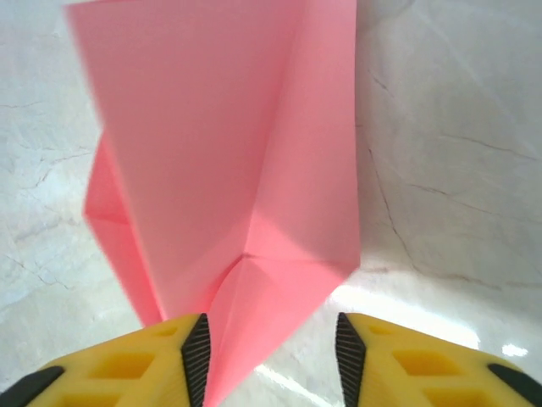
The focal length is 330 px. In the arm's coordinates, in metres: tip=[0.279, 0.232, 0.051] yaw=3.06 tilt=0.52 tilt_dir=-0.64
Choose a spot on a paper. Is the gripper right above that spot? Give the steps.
Paper: at (224, 97)
Spot straight below the gripper: (313, 282)
Error right in the picture ≈ -0.026 m
Error up in the picture ≈ 0.066 m
Picture right, in the arm's axes = (cos(yaw), sin(yaw)) = (cos(3.06), sin(3.06)) = (-0.997, 0.082)
Picture up, in the arm's axes = (-sin(yaw), cos(yaw)) = (-0.082, -0.997)
Move = error right × picture right + error up × picture up = -0.026 × (-0.997, 0.082) + 0.066 × (-0.082, -0.997) = (0.021, -0.068) m
New position = tip + move = (0.279, 0.232) + (0.021, -0.068) = (0.300, 0.164) m
Distance to move = √(0.021² + (-0.068)²) = 0.071 m
Lined up (within 0.02 m)? 0.071 ≥ 0.02, so no
